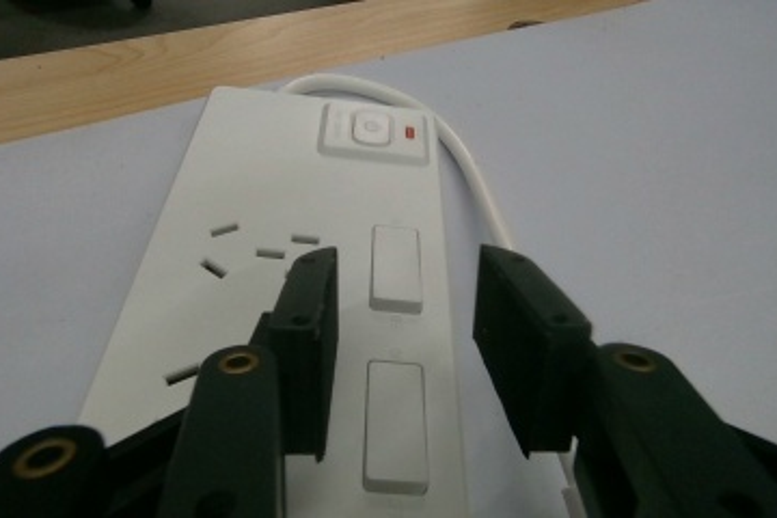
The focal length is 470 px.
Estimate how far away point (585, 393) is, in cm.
7.3
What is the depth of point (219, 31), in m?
0.282
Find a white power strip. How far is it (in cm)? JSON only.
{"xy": [307, 173], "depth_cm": 15.2}
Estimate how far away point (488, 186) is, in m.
0.195
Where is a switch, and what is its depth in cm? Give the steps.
Location: (396, 415)
Endpoints: (365, 427), (426, 427)
Apparent size = 426 - 365 = 61 px
Physical size ≈ 1.4 cm
Distance = focal length × physical size / apparent size = 470 × 1.4 / 61 = 10.8 cm
